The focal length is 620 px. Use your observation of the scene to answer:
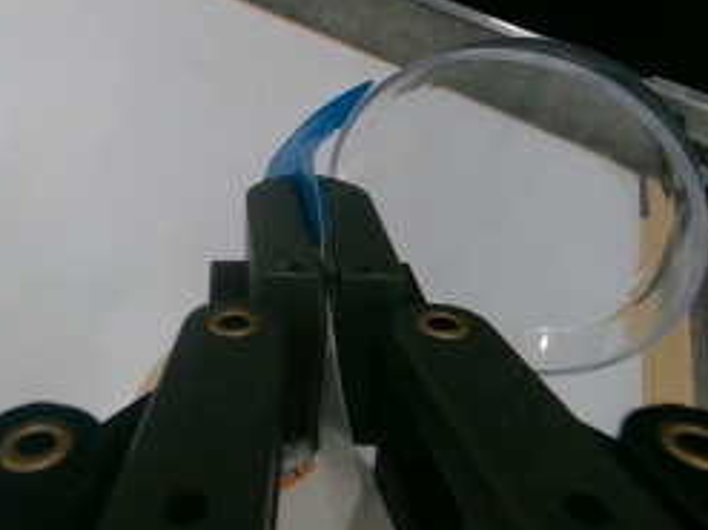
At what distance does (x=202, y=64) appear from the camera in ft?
1.079

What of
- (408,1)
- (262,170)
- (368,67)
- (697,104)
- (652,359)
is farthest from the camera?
(697,104)

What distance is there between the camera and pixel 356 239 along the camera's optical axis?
9.7cm

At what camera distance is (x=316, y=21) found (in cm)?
130.7

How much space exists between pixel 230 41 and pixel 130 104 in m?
0.077

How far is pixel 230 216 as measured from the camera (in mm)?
292

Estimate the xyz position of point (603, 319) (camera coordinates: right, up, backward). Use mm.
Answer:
(55, -12, -149)

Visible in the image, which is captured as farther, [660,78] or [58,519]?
[660,78]

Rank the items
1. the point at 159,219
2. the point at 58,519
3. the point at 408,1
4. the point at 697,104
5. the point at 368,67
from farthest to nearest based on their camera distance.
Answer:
the point at 697,104 > the point at 408,1 > the point at 368,67 > the point at 159,219 > the point at 58,519

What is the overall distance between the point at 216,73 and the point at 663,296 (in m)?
0.268

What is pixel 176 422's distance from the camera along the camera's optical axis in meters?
0.060

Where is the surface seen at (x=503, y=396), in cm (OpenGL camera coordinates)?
(1.5, -1.4, -6.9)

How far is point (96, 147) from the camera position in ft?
0.926

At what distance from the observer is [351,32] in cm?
132.8

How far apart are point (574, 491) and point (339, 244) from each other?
4.9 centimetres

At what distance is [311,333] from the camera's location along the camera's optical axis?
3.44 inches

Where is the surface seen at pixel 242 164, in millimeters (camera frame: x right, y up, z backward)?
(-57, 51, -308)

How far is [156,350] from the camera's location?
0.250 metres

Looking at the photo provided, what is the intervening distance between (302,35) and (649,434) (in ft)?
1.123

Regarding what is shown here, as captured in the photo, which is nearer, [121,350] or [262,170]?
[121,350]

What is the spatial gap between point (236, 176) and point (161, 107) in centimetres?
5.4

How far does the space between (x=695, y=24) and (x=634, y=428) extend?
1.478 meters
